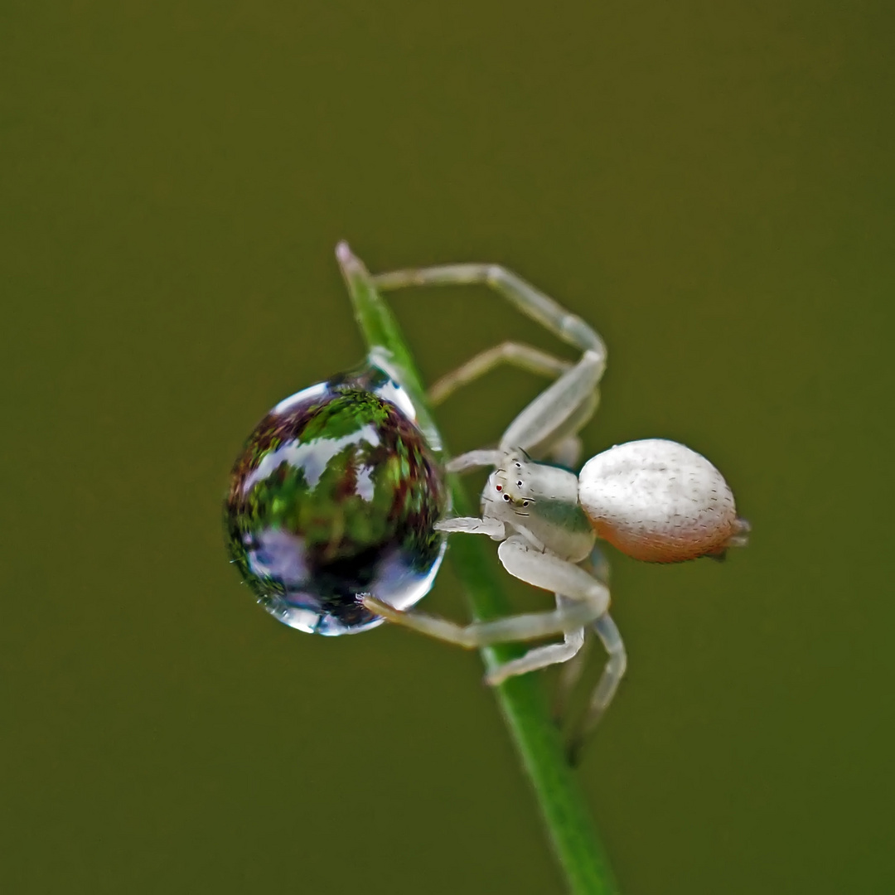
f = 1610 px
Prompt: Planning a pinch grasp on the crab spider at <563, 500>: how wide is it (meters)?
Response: Around 0.009 meters across.

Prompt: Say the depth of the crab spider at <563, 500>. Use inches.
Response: About 1.5 inches.

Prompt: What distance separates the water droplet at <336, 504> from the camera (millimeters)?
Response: Around 30 millimeters.

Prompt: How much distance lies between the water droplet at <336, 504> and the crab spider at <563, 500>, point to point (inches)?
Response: 0.4 inches

